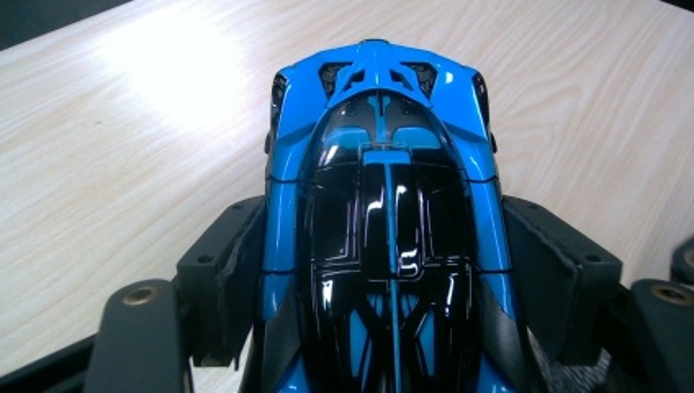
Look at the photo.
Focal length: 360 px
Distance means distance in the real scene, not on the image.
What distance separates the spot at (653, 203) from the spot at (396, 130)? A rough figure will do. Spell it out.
Two hundred twenty-eight millimetres
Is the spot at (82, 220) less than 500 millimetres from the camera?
Yes
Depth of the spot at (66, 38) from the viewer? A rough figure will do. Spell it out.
Two hundred ninety-seven millimetres
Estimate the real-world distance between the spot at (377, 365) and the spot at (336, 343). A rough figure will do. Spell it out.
Nine millimetres
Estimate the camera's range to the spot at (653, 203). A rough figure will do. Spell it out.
Two hundred twenty-four millimetres
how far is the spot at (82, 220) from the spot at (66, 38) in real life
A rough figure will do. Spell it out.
One hundred ninety-one millimetres
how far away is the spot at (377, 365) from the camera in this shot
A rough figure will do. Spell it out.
Sixty-four millimetres
